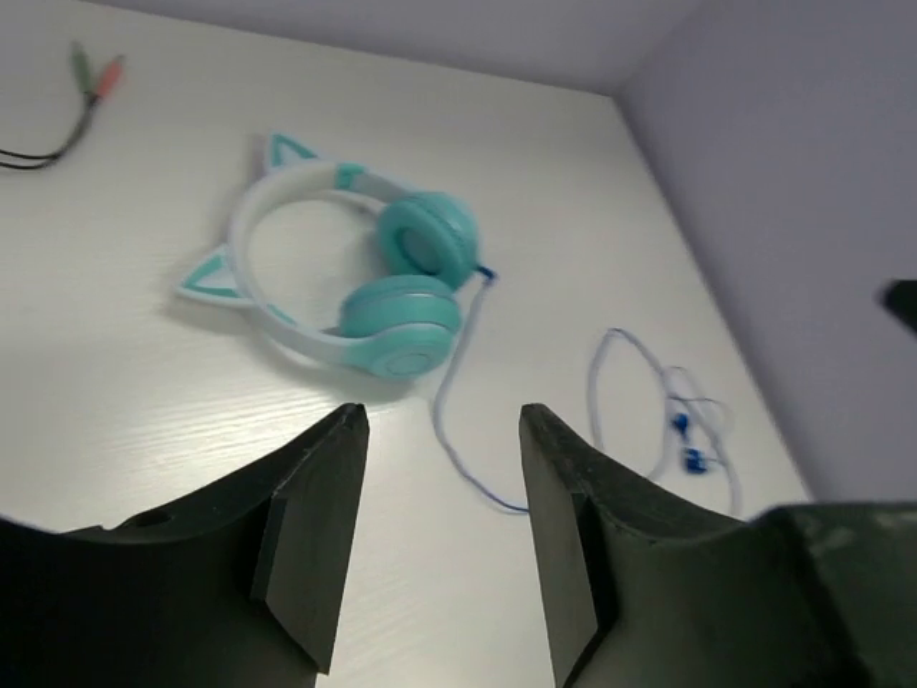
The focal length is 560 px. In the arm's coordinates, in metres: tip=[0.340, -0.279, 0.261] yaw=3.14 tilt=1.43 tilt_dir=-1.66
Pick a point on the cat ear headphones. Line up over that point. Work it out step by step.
Cat ear headphones: pixel (399, 323)
Where the gripper would land: (248, 556)
Error right in the image: about 0.059 m
Error up in the image: about 0.143 m
Image right, in the arm's axes = (cos(yaw), sin(yaw)) = (cos(3.14), sin(3.14)) = (-1.000, 0.002)
Image up, in the arm's axes = (-sin(yaw), cos(yaw)) = (-0.002, -1.000)
Move = error right * image right + error up * image up = 0.059 * (-1.000, 0.002) + 0.143 * (-0.002, -1.000) = (-0.059, -0.143) m
Target = tip + move = (0.340, -0.279) + (-0.059, -0.143) = (0.281, -0.422) m
Length of the move = sqrt((-0.059)^2 + (-0.143)^2) = 0.155 m
Lined up already (within 0.02 m)? 0.155 >= 0.02, so no
